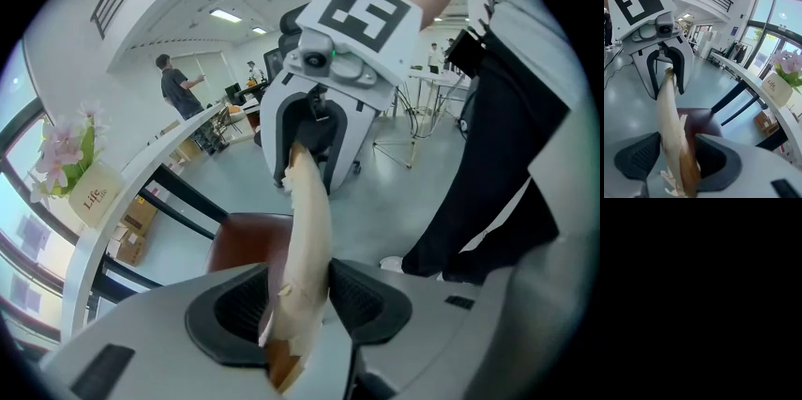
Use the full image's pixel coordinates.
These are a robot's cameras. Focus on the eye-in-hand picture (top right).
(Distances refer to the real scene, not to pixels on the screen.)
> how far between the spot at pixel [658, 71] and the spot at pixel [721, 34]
Roughly 4.108 meters.
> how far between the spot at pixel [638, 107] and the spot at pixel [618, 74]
Roughly 0.847 meters.
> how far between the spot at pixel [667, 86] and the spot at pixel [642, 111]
Roughly 0.841 meters.
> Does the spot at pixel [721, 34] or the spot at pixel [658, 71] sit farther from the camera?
My answer is the spot at pixel [721, 34].
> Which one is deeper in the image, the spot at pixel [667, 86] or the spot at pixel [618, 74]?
The spot at pixel [618, 74] sits farther back.
